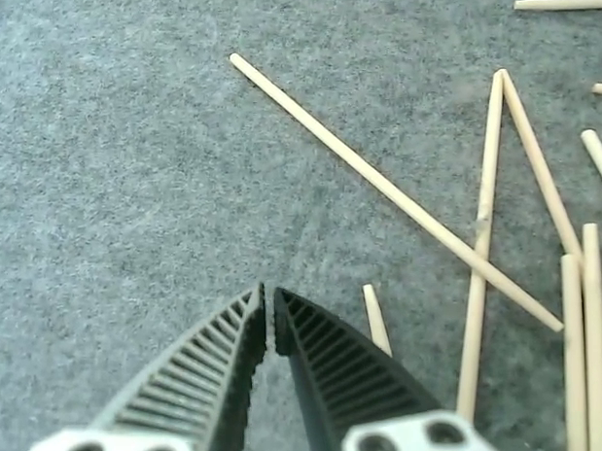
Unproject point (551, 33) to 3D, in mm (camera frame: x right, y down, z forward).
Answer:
(128, -98, 224)

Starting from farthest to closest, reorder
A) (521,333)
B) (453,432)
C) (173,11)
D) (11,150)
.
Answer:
(173,11) > (11,150) > (521,333) > (453,432)

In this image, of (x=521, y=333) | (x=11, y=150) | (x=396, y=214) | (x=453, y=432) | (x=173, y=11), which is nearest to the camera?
(x=453, y=432)

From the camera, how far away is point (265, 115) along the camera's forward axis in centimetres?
21.4

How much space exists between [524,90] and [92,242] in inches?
8.30

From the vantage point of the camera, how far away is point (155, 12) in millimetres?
250

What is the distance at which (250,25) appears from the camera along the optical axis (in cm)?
24.0

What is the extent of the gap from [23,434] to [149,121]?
143 millimetres

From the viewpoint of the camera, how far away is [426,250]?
18.0 cm

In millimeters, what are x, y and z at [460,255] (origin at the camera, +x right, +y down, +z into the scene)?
(62, 12, 173)

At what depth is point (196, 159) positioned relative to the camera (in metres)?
0.21

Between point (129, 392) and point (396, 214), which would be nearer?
point (129, 392)

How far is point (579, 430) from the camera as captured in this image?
14.6 cm

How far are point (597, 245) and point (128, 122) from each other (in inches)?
8.40

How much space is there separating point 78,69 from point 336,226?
0.17 metres

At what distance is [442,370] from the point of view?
0.16 metres

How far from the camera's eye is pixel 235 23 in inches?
9.50

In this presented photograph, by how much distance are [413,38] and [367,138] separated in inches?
2.63

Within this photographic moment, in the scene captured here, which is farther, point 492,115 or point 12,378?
point 492,115

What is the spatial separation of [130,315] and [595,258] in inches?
7.17

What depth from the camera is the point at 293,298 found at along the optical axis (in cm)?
12.6

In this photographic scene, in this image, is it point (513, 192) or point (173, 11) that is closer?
point (513, 192)

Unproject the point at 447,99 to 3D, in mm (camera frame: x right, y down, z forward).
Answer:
(70, -60, 210)
